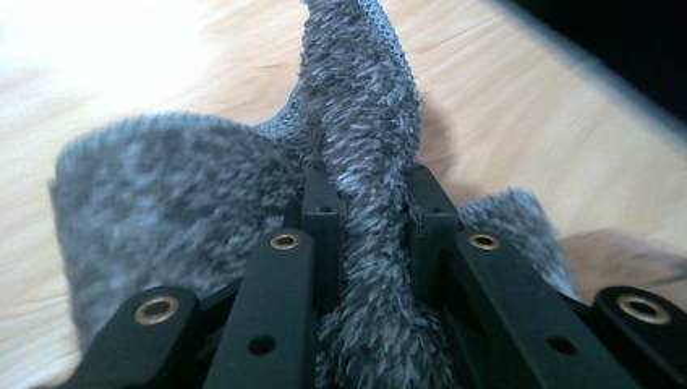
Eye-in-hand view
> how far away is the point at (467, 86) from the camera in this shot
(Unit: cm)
29.6
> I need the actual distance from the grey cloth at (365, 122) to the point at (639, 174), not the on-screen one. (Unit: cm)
29.7
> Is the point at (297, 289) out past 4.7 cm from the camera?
yes
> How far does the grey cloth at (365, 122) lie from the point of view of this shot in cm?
10.1
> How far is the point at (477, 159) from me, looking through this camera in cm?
26.3
